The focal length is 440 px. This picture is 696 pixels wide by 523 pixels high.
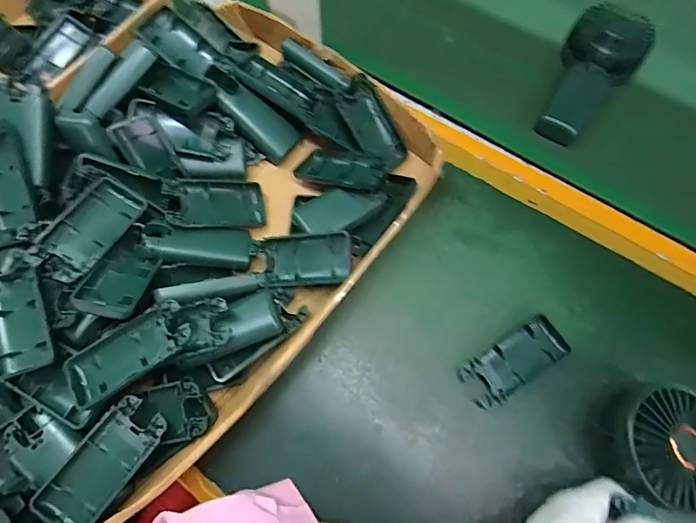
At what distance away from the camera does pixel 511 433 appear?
0.37 m

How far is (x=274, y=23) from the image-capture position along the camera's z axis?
1.549 feet

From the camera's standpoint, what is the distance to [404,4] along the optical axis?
57.6cm

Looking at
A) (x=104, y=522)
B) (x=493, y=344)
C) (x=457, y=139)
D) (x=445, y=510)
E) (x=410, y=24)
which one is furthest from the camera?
(x=410, y=24)

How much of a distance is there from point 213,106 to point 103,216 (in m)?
0.15

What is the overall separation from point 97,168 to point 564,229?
43.2 cm

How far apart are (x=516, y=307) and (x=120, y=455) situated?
13.57 inches

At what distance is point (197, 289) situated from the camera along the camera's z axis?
1.195 feet

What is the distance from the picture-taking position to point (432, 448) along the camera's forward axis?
1.212 feet

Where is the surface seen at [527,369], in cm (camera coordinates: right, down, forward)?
(15.3, 9.2, 38.0)

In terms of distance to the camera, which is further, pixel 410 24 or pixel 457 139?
pixel 410 24

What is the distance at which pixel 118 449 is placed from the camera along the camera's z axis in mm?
338

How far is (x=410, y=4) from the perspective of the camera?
1.870 feet

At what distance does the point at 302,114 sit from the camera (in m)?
0.41

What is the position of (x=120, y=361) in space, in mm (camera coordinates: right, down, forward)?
(-178, 78, 347)

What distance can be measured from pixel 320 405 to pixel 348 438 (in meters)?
0.04

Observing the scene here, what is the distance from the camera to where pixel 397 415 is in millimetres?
380

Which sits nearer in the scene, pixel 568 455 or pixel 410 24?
pixel 568 455

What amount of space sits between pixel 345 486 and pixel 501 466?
0.13m

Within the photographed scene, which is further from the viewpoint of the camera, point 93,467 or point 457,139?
point 457,139

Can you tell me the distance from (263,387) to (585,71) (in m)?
0.47

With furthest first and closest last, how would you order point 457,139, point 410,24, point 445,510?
point 410,24 → point 457,139 → point 445,510

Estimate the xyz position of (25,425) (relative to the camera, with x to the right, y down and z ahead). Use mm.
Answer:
(-248, 126, 342)
